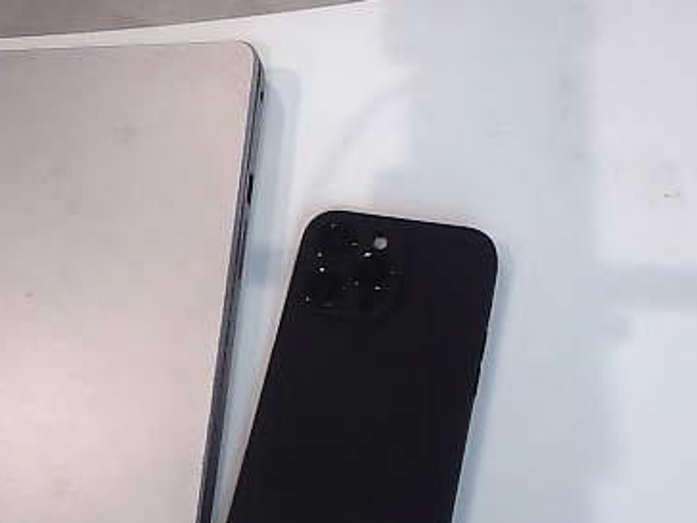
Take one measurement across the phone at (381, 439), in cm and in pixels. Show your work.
Physical span: about 7.6 cm
Edges: (257, 413), (461, 456)
Span in the image = sqrt((461 - 257)^2 + (456 - 413)^2) = 208 px
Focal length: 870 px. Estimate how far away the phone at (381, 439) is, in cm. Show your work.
Distance = focal length * physical span / span in the image = 870 * 7.6 / 208 = 31.8 cm
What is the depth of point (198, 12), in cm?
127.9
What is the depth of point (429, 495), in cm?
30.7
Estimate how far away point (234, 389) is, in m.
0.343
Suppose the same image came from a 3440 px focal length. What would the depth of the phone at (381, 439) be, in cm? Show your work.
Distance = focal length * physical span / span in the image = 3440 * 7.6 / 208 = 125.7 cm
